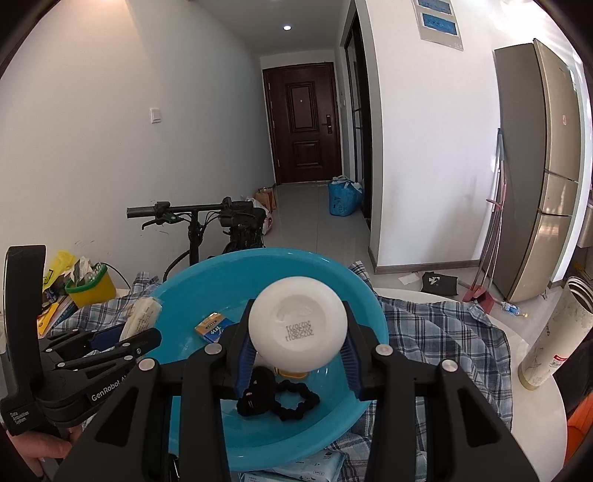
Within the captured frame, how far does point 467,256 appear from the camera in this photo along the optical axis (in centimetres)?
146.2

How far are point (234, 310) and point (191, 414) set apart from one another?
360 millimetres

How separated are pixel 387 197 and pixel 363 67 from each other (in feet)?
4.494

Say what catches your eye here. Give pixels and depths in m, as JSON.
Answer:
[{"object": "bottle", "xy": [298, 329], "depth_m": 0.079}, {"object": "scrunchie", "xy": [296, 402], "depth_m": 0.240}]

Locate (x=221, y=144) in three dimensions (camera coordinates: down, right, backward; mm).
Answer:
(-954, -684, -1878)

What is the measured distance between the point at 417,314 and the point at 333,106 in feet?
12.719

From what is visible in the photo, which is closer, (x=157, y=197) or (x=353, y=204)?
(x=157, y=197)

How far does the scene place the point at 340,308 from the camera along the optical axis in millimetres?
85

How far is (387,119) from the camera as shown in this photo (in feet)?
3.588

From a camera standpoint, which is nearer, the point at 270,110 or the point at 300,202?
the point at 300,202

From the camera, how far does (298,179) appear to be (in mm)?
4037

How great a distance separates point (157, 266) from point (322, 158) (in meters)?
3.406

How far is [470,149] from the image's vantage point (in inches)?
42.06

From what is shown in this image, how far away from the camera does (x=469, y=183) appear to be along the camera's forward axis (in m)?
1.184

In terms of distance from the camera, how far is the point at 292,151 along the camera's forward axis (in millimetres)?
3787

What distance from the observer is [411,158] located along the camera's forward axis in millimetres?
1192

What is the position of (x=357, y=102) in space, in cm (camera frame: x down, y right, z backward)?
(-164.3, 70.4, -212.8)
